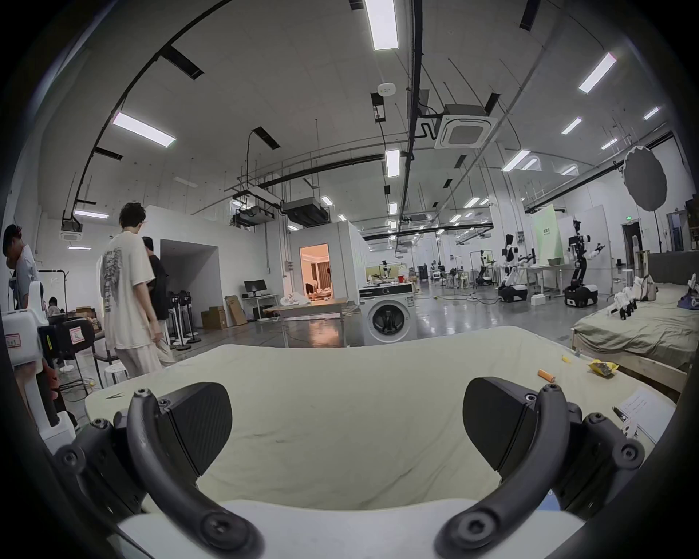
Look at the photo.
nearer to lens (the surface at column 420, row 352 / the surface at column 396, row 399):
the surface at column 396, row 399
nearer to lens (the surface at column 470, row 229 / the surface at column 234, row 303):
the surface at column 234, row 303
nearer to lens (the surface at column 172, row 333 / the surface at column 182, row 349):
the surface at column 182, row 349
